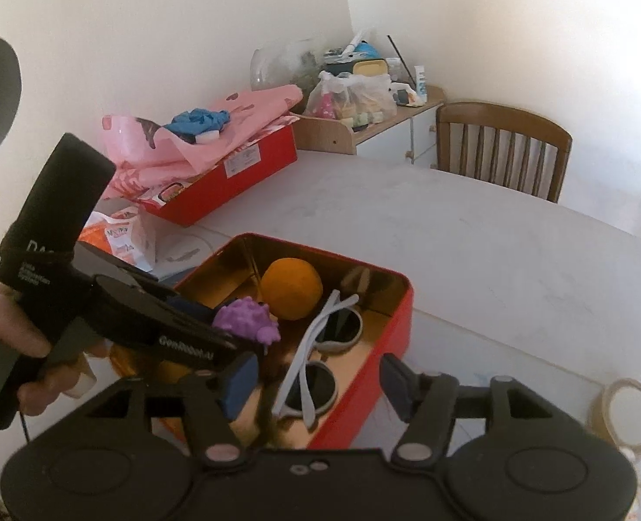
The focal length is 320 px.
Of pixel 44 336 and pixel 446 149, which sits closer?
pixel 44 336

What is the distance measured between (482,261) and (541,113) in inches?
33.07

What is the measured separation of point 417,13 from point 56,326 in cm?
120.9

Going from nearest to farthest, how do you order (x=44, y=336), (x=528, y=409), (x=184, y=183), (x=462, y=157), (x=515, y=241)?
1. (x=528, y=409)
2. (x=44, y=336)
3. (x=515, y=241)
4. (x=184, y=183)
5. (x=462, y=157)

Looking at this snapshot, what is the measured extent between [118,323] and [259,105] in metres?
0.529

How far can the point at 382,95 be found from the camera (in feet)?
2.279

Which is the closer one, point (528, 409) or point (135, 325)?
point (528, 409)

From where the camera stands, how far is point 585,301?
0.253m

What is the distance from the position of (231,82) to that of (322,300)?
0.684 meters

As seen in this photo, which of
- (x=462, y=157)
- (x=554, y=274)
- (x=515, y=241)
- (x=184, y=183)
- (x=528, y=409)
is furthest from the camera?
(x=462, y=157)

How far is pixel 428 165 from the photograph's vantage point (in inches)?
38.54

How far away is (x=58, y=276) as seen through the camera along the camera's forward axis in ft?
0.356

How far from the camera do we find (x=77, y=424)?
5.1cm

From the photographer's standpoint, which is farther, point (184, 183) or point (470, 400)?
point (184, 183)

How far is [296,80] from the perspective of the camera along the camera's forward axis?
0.752 meters

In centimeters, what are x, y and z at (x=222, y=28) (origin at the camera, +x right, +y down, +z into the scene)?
(-24.2, -58.6, 63.0)

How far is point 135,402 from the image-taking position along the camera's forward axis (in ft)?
0.221

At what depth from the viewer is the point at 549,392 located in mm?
193

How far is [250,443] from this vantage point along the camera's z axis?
0.203 m

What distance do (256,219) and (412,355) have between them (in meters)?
0.308

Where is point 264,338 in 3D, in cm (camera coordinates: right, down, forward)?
(-4.2, 5.8, 23.5)

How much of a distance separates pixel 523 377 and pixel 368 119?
0.632 metres

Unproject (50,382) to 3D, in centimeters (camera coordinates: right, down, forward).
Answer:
(-16.0, 6.8, 13.1)
